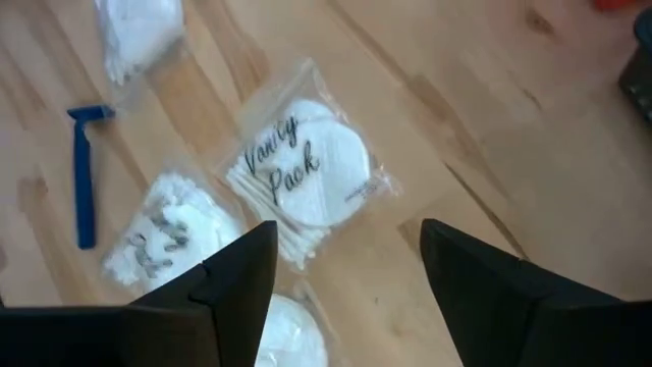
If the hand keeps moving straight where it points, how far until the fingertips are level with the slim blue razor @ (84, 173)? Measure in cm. 14.9
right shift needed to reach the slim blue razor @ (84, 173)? No.
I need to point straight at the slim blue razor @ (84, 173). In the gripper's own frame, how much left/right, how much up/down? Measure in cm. 20.0 to the left and 3.0 down
